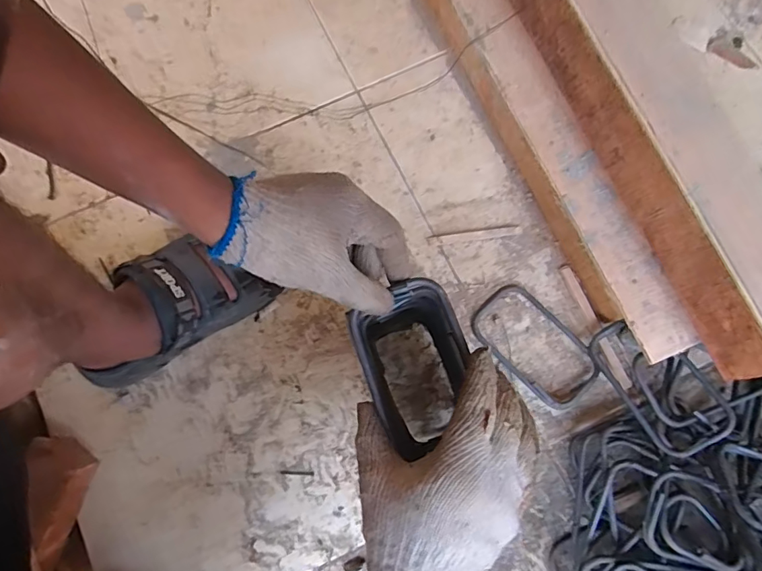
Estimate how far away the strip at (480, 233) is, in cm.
59.2
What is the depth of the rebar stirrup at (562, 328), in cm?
55.6
